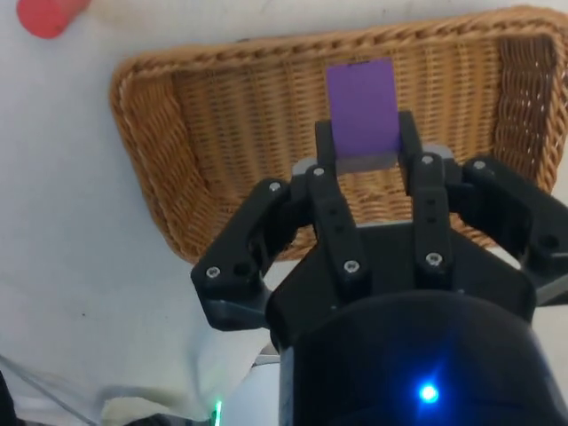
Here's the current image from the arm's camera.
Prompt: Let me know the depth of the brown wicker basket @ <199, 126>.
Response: 42.1 cm.

